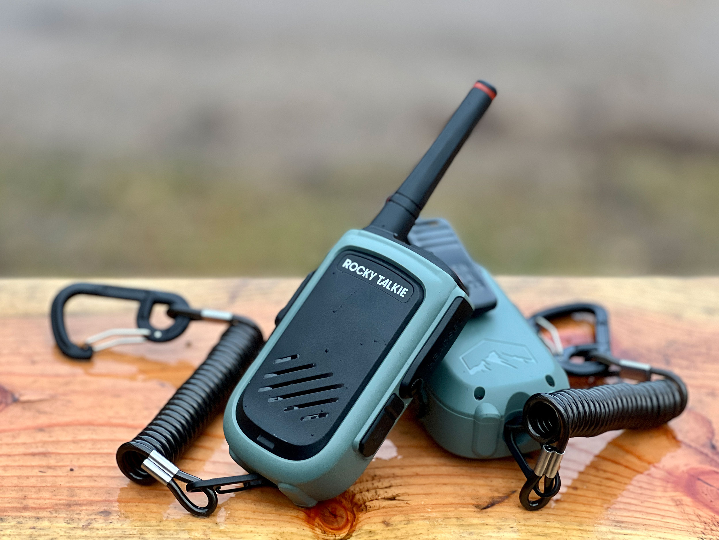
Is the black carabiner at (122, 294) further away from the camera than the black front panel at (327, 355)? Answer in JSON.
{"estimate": true}

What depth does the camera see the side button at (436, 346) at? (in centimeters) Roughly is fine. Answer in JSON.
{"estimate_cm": 38}

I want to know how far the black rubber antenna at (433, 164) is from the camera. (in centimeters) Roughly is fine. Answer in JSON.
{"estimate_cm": 43}

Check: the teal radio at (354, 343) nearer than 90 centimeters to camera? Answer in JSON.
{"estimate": true}

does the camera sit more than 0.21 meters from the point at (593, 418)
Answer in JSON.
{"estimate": true}

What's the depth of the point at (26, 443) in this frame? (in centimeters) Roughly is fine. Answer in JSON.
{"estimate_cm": 42}

